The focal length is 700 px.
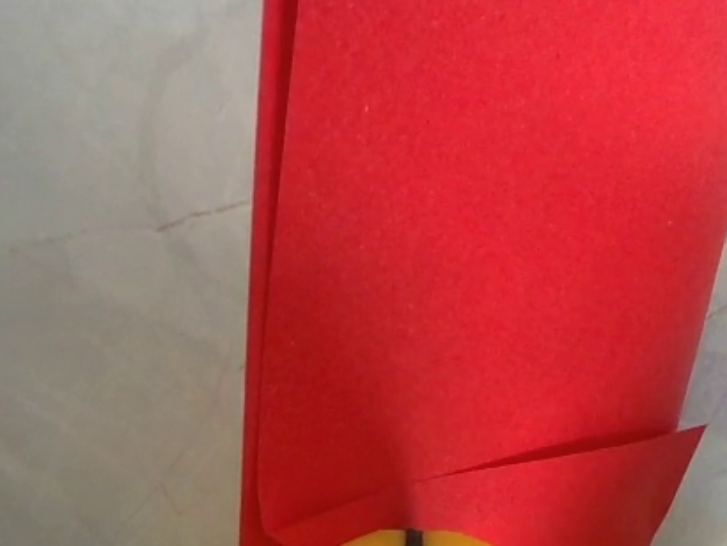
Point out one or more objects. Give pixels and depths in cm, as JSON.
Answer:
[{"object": "paper", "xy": [525, 199], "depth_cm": 8.9}]

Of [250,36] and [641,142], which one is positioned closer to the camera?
[250,36]

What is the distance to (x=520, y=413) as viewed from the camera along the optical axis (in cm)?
9.9

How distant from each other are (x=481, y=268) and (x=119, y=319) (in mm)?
44

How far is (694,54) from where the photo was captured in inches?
4.12

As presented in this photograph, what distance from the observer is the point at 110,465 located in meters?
0.065

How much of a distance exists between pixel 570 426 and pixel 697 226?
0.140 ft

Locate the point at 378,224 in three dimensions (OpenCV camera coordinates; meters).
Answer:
(0.002, -0.005, 0.076)

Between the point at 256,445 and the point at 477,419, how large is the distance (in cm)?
3.4

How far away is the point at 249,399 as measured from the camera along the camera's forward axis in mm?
72

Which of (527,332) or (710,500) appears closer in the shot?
(527,332)

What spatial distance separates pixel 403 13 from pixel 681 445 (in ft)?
0.354

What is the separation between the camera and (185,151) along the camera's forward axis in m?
0.062

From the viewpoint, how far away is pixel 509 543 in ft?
0.348

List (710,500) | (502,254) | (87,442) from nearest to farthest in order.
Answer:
(87,442)
(502,254)
(710,500)

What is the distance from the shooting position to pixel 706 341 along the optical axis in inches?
5.26

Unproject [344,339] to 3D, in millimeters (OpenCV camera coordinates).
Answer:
(-2, 7, 77)

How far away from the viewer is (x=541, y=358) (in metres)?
0.099
